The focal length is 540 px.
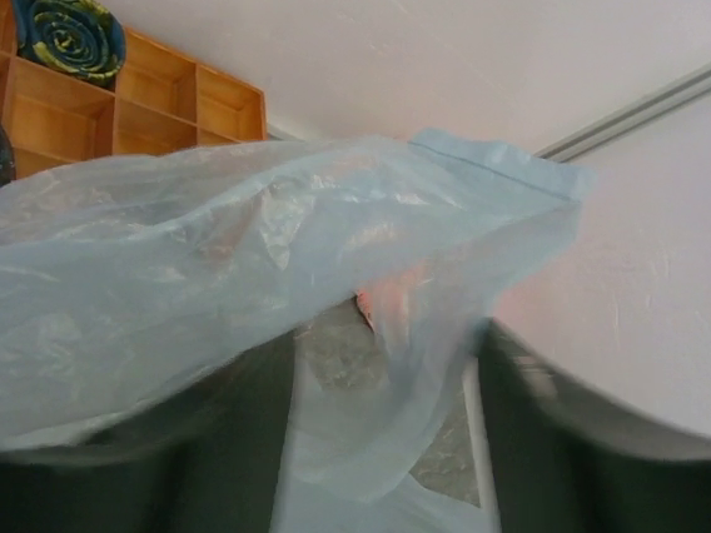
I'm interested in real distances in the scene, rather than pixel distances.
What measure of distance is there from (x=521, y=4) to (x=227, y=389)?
62.4 cm

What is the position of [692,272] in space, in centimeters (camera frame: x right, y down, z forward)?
(43.4, 0.7, 66.4)

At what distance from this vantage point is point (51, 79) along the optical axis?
1.605ft

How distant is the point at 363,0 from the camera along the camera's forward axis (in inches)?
22.73

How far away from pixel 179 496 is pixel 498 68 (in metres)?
0.701

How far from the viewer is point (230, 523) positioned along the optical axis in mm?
89

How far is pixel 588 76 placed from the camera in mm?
698

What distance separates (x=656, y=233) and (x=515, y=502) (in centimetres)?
72.1

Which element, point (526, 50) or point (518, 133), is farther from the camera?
point (518, 133)

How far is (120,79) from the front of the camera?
57.0 cm

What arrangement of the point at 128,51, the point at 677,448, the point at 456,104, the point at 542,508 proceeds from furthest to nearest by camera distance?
the point at 456,104 > the point at 128,51 > the point at 542,508 > the point at 677,448

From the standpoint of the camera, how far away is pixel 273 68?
65.3 cm

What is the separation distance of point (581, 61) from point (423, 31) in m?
0.218

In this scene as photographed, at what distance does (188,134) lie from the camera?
1.874ft

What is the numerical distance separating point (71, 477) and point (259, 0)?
0.606 m

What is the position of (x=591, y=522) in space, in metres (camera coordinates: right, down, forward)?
(0.028, 0.031, 0.063)

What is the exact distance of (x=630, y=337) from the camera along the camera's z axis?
0.703 meters

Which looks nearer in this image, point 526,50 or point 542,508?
point 542,508

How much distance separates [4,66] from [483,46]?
0.492m

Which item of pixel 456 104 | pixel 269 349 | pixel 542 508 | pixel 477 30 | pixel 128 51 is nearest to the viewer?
pixel 542 508

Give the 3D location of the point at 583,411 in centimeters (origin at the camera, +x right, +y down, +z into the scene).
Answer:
(3.6, 2.3, 8.2)

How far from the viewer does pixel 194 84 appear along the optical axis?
60.3 centimetres

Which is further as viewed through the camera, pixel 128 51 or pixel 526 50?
pixel 526 50
